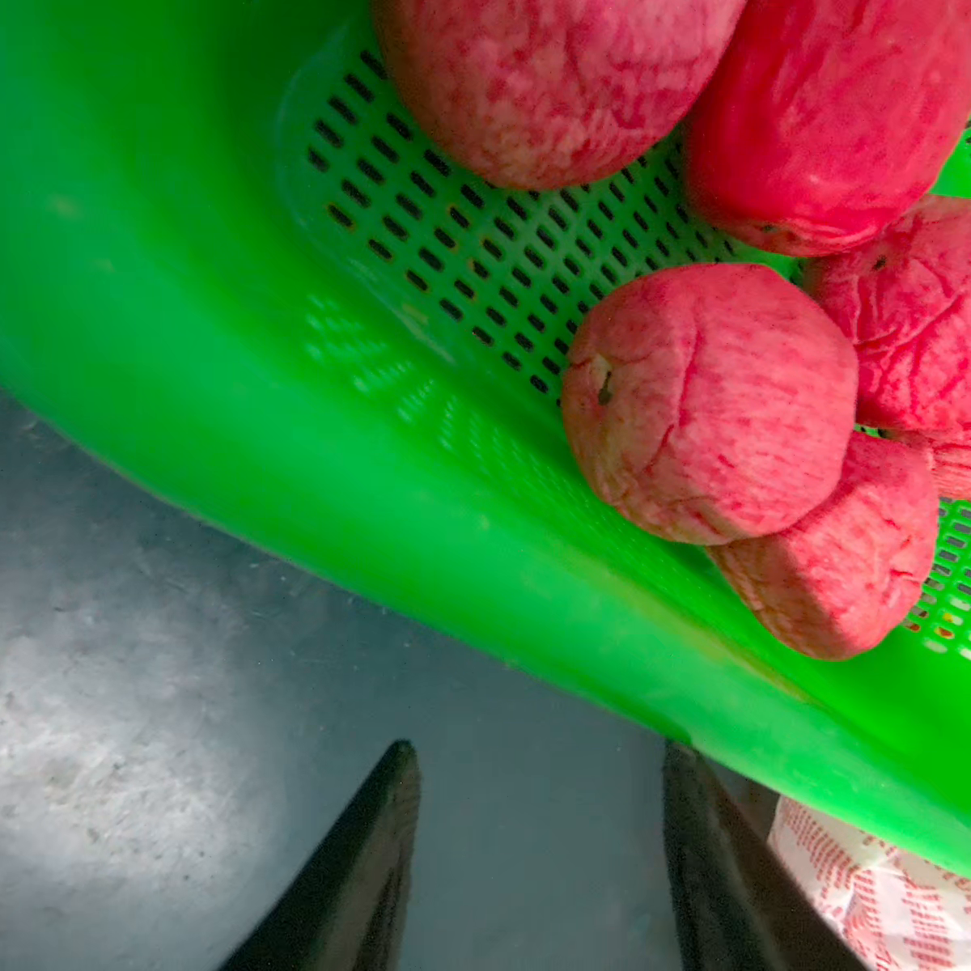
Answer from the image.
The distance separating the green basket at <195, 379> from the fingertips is 3.2 in.
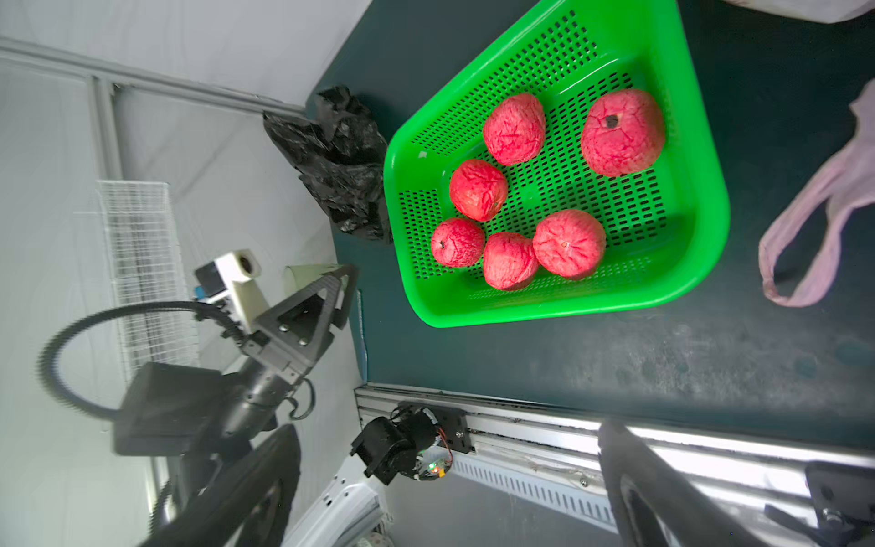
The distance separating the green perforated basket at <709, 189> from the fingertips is 9.6 in.
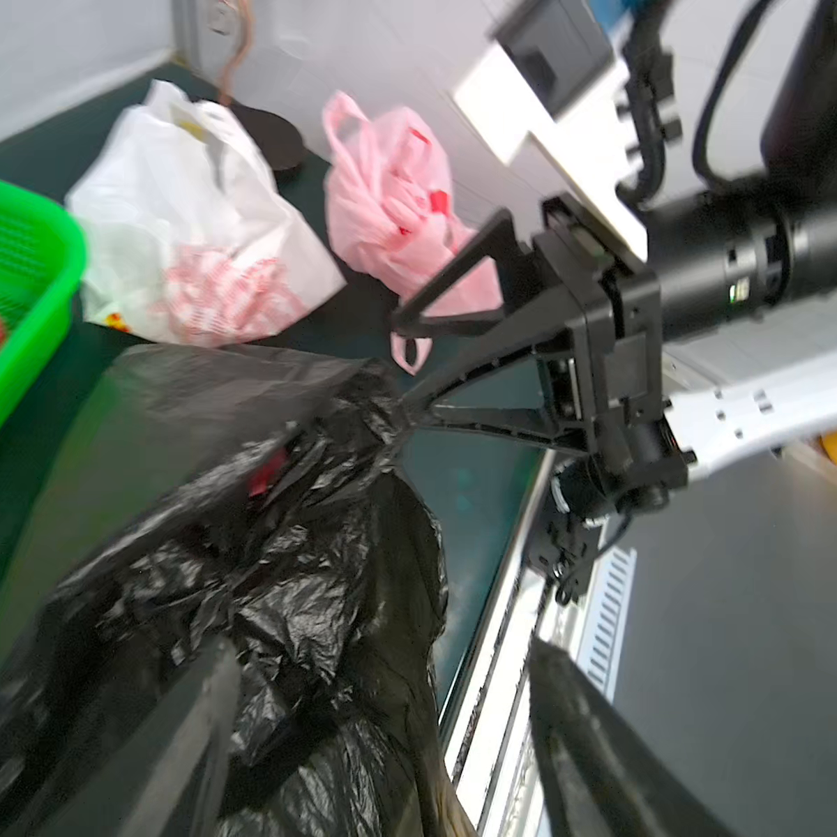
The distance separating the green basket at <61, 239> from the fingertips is 17.4 in.
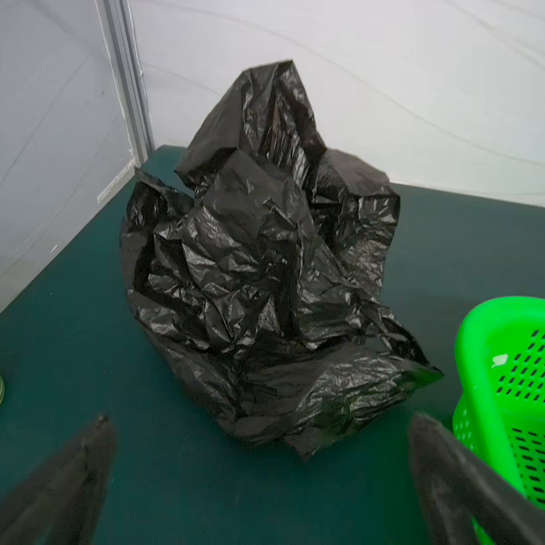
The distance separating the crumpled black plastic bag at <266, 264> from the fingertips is 6.3 in.
